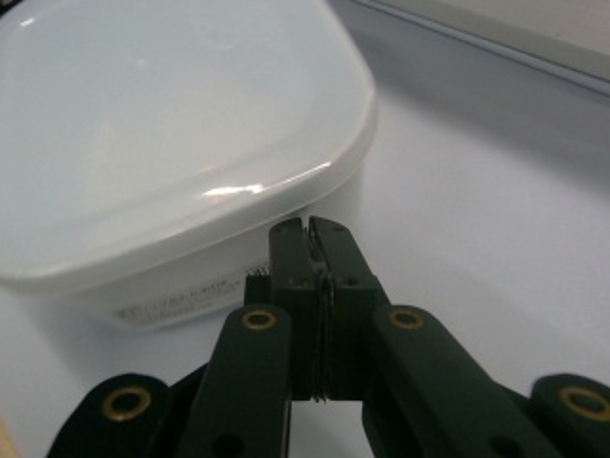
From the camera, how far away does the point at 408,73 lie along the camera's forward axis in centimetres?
18.9

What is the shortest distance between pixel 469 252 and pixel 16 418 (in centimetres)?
16.9

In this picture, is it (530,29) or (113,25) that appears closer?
(113,25)

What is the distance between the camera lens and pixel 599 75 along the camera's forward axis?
0.165 meters

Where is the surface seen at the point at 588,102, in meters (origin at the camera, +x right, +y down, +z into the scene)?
(0.110, -0.049, 0.170)

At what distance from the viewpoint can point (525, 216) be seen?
0.152m

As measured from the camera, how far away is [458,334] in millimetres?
135

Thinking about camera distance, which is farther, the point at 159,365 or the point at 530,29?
the point at 530,29

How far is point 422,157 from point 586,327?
0.078 meters

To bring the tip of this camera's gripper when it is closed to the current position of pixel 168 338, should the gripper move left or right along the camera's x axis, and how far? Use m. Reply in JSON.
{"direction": "left", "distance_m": 0.048}

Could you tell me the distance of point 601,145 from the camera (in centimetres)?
16.1

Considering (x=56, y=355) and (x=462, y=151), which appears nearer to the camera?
(x=56, y=355)

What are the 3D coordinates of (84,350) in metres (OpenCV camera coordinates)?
(-0.081, 0.045, 0.146)

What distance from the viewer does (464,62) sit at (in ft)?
0.616

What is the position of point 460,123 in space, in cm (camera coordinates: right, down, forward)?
(6.2, -4.3, 17.3)

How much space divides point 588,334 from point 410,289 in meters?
0.052

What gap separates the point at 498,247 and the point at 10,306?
18.7cm

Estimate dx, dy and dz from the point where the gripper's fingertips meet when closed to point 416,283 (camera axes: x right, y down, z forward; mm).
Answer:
(38, 12, 32)

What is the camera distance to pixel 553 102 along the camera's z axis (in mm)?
172

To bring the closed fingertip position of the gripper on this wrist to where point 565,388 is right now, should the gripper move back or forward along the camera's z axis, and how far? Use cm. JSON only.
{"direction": "back", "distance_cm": 5.4}

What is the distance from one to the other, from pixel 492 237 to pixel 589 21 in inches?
3.82

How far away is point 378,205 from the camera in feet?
0.526

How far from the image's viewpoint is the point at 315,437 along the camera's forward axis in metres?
0.126

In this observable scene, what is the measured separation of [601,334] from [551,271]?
2.2 centimetres

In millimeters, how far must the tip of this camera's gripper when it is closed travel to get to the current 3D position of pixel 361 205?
54
